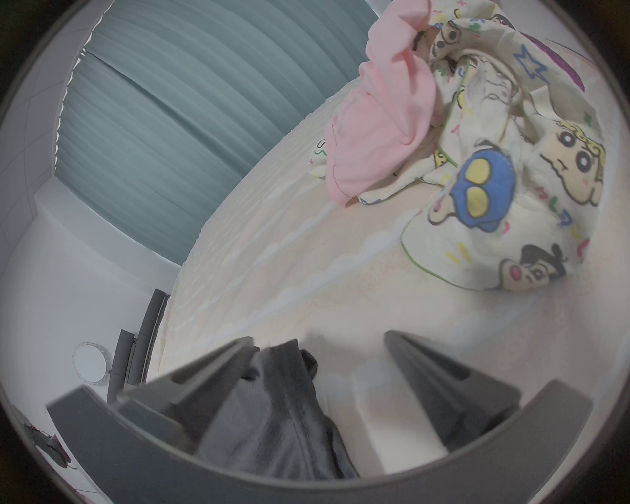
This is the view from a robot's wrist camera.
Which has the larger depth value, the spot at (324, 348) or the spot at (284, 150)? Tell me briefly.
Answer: The spot at (284, 150) is further.
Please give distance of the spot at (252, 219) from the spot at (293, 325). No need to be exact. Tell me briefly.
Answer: Close to 0.27 meters.
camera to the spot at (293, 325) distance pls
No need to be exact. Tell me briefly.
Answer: Roughly 0.13 meters from the viewpoint.
